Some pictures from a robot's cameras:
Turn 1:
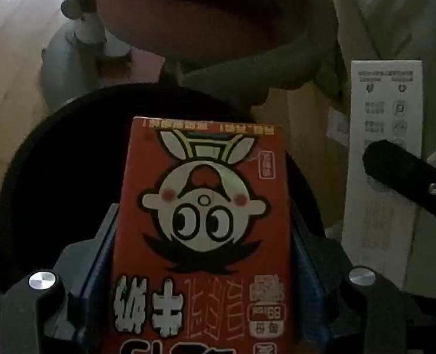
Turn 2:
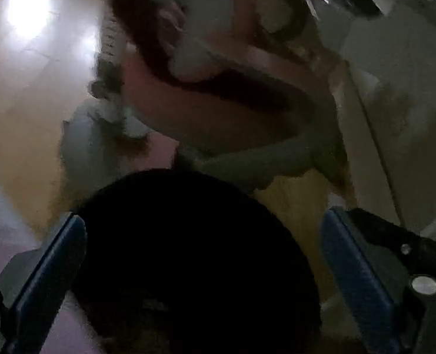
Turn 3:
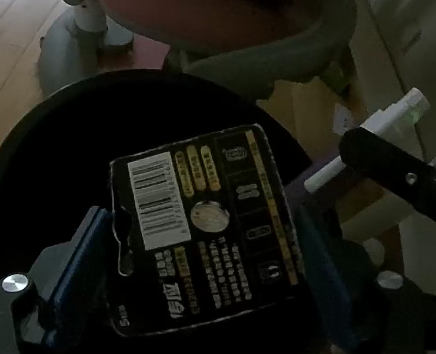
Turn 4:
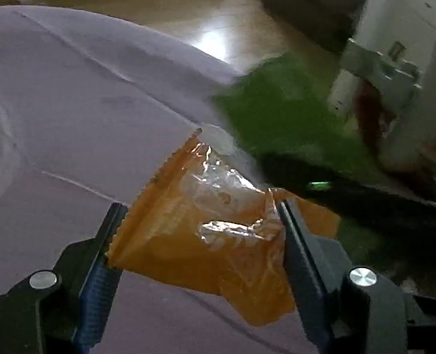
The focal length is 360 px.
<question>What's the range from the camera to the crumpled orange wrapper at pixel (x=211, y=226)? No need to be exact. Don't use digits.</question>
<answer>Ninety-five millimetres</answer>
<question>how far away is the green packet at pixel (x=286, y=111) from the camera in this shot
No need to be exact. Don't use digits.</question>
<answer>One hundred eighty-three millimetres</answer>
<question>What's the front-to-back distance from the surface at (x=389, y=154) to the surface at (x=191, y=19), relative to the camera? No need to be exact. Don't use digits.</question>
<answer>One thousand one hundred fifty-two millimetres</answer>
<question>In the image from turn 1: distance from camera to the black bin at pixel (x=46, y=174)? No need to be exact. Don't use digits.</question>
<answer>Two hundred seventy millimetres</answer>
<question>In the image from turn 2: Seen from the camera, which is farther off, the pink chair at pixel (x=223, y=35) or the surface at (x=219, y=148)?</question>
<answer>The surface at (x=219, y=148)</answer>
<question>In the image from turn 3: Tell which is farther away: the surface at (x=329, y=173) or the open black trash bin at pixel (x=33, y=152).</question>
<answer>The open black trash bin at pixel (x=33, y=152)</answer>
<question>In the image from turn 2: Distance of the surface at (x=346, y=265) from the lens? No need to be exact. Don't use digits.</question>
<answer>Ninety-seven millimetres</answer>
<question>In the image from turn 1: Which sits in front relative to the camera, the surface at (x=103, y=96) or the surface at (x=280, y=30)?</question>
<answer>The surface at (x=103, y=96)</answer>
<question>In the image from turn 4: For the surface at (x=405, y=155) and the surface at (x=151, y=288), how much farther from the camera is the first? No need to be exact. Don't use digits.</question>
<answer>Five hundred nine millimetres</answer>
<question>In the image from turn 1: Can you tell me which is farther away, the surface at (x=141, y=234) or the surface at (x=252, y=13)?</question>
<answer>The surface at (x=252, y=13)</answer>
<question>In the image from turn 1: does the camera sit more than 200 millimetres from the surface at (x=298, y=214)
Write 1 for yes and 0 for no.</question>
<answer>0</answer>
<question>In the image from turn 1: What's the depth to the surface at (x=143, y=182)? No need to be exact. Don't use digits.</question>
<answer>One hundred one millimetres</answer>
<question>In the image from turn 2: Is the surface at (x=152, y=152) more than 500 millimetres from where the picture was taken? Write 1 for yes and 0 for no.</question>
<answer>1</answer>
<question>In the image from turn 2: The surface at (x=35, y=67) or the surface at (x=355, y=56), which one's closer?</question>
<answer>The surface at (x=355, y=56)</answer>
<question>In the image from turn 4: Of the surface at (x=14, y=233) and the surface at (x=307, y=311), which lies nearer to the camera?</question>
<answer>The surface at (x=307, y=311)</answer>
